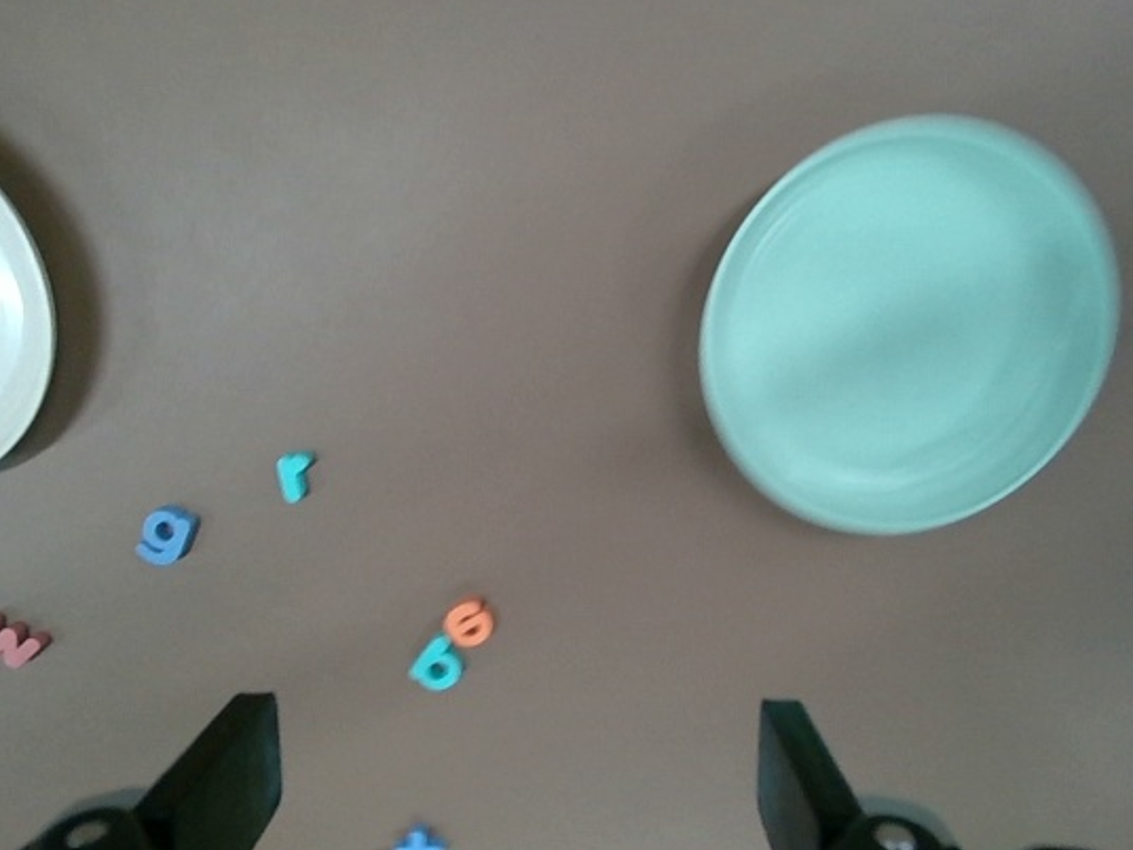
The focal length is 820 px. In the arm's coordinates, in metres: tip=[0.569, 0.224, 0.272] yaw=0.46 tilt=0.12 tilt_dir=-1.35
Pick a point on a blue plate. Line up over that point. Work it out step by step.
Blue plate: at (909, 320)
Where the gripper would land: (569, 411)
Gap right in the picture: about 0.173 m
Gap up in the picture: about 0.047 m
Picture right, in the arm's axes = (cos(yaw), sin(yaw)) = (cos(0.46), sin(0.46)) = (0.896, 0.444)
Picture up, in the arm's axes = (-sin(yaw), cos(yaw)) = (-0.444, 0.896)
Move = gap right * picture right + gap up * picture up = 0.173 * (0.896, 0.444) + 0.047 * (-0.444, 0.896) = (0.134, 0.119) m
New position = tip + move = (0.569, 0.224) + (0.134, 0.119) = (0.703, 0.343) m
Distance to move = sqrt(0.134^2 + 0.119^2) = 0.179 m
Lined up to begin with (within 0.02 m)? 0.179 >= 0.02, so no
